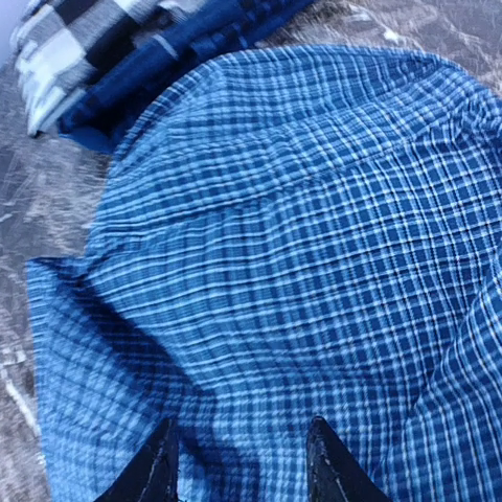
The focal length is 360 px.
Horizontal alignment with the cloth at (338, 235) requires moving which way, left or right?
Right.
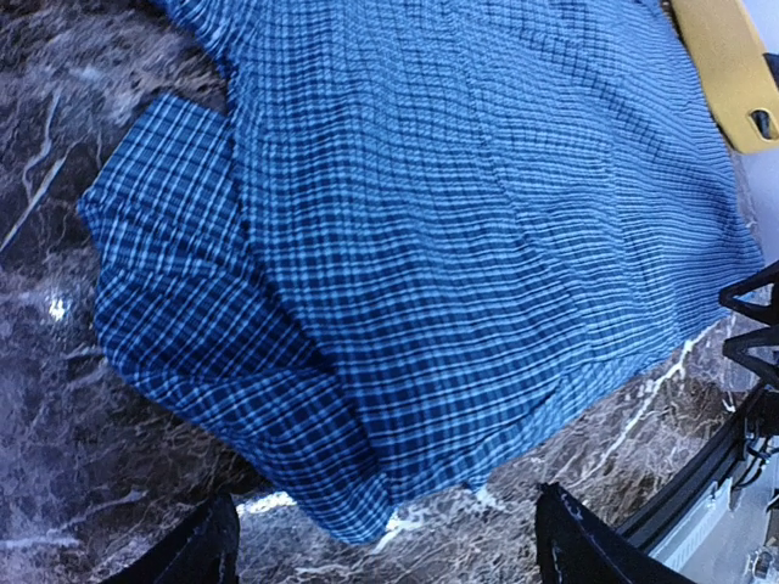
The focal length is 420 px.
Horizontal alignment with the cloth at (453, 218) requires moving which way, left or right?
Right.
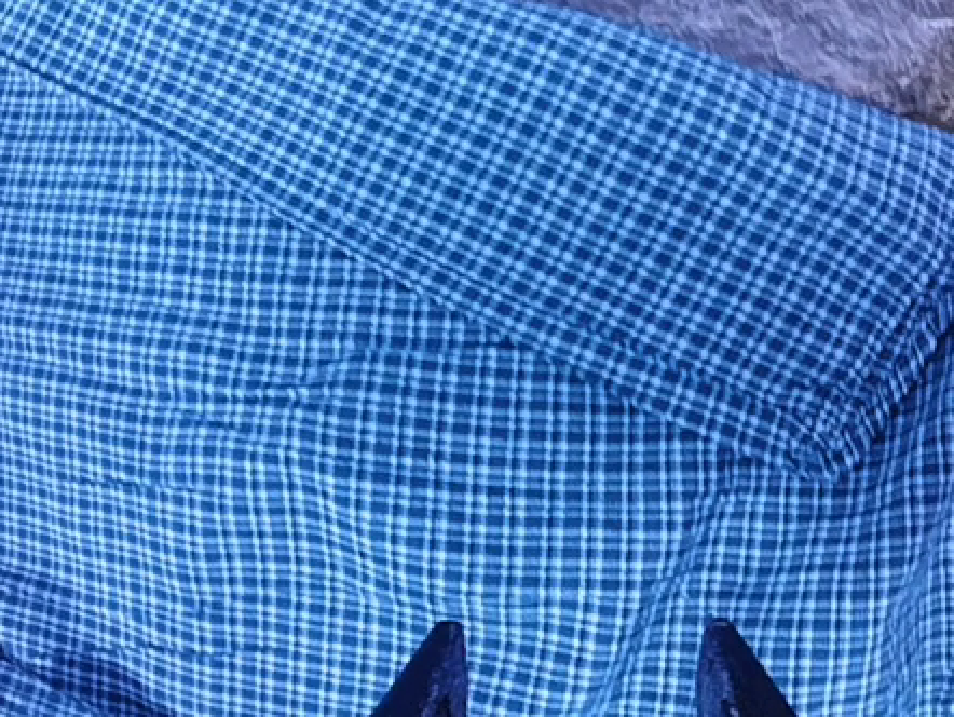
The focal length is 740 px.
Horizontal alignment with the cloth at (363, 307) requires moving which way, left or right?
Left.
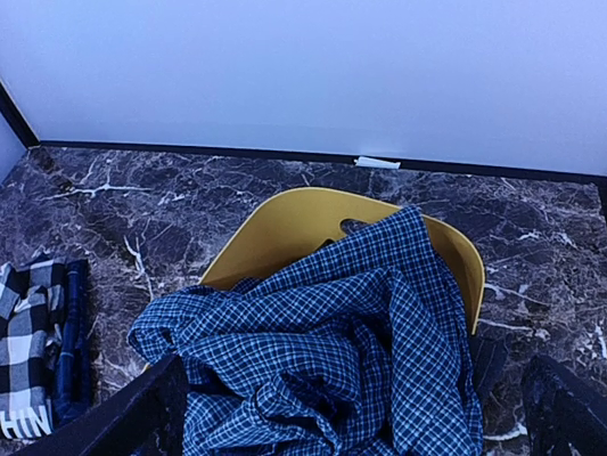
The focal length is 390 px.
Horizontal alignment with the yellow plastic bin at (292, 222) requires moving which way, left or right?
Left.
